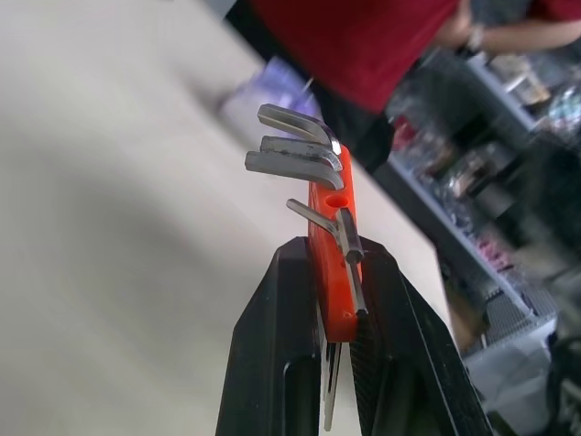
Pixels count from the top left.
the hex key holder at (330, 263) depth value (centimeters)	7.1
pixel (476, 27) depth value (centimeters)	79.7
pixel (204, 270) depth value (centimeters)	21.2
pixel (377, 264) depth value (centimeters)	7.5
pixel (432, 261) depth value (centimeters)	67.4
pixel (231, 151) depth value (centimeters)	34.0
